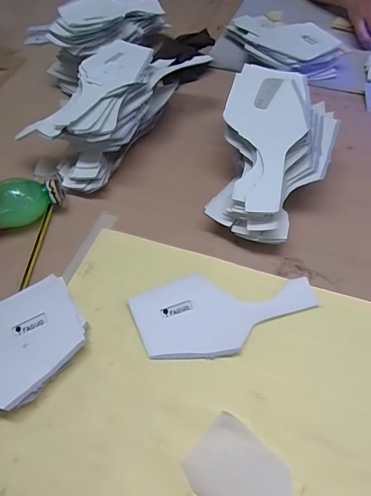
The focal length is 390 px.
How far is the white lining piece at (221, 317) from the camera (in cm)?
41.4
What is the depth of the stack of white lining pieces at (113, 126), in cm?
55.7
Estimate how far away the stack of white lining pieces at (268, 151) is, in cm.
46.5
